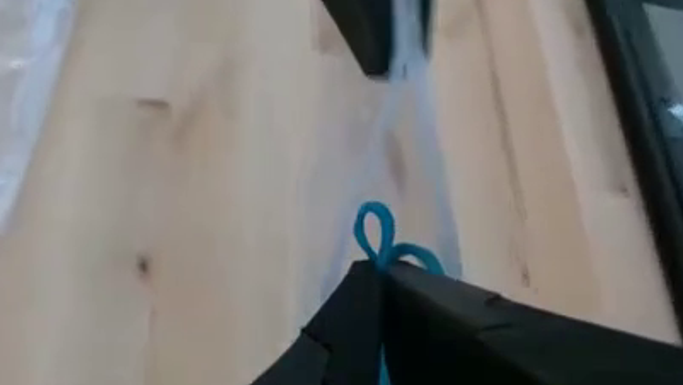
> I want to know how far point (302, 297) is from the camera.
289 millimeters.
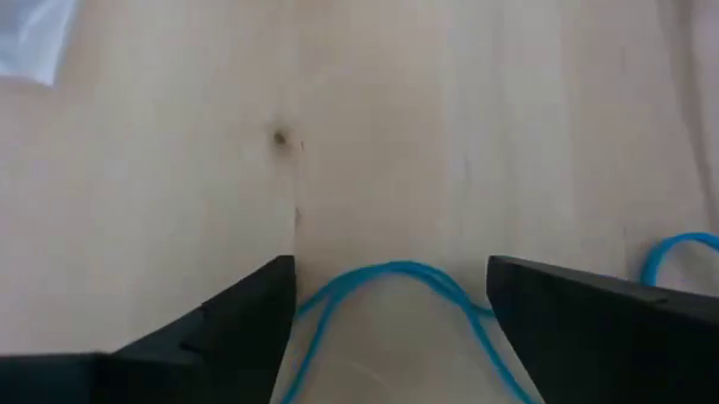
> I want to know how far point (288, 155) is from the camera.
105 millimeters.
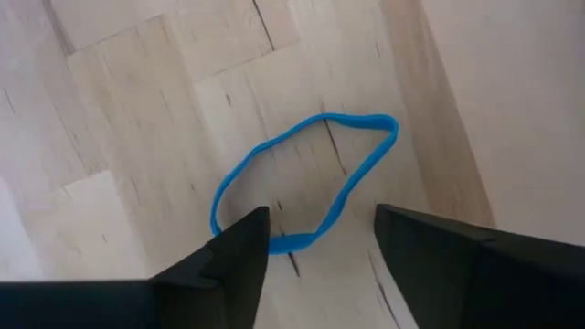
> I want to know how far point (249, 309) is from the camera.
78 millimeters.
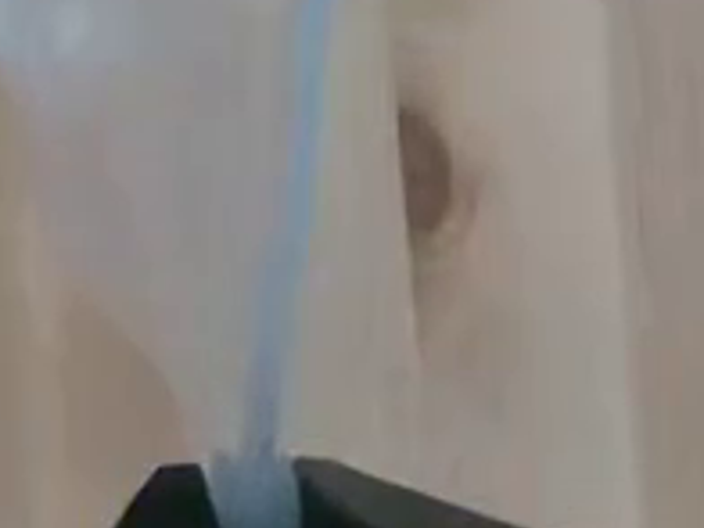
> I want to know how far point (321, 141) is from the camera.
215 millimeters.
